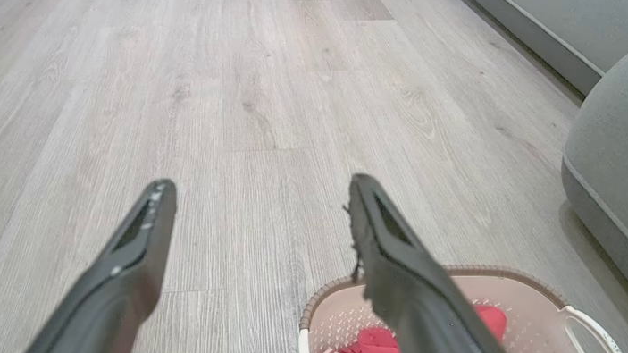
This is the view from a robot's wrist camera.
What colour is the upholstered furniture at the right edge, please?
Grey
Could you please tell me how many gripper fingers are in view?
There are two gripper fingers in view.
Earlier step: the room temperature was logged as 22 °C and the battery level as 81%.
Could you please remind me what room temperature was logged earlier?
The room temperature was logged as 22 °C.
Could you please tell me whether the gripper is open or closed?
Open
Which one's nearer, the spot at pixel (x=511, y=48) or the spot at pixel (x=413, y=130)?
the spot at pixel (x=413, y=130)
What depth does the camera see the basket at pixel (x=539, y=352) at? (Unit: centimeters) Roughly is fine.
about 52 cm
